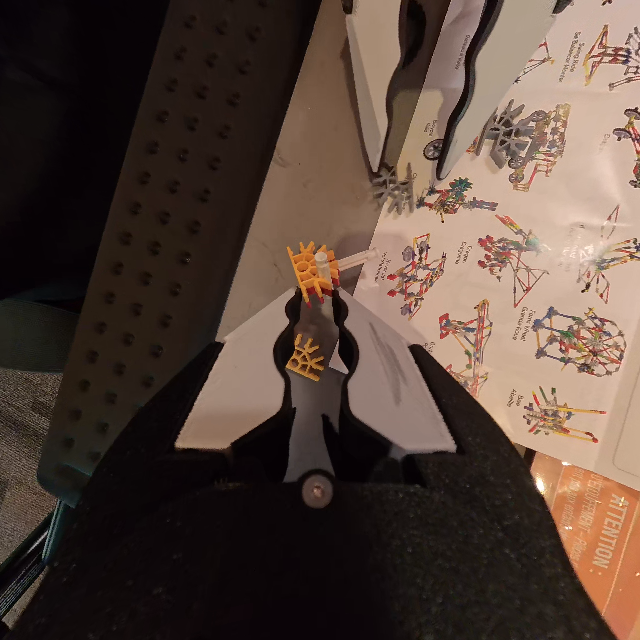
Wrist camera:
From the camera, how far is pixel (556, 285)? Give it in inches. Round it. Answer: approx. 6 in
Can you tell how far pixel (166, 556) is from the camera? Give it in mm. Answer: approx. 43 mm
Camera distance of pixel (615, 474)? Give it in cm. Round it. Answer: approx. 13 cm
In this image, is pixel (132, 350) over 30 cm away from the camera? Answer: nope
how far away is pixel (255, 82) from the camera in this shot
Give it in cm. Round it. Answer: approx. 17 cm
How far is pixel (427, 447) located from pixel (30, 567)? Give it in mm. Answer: approx. 378 mm
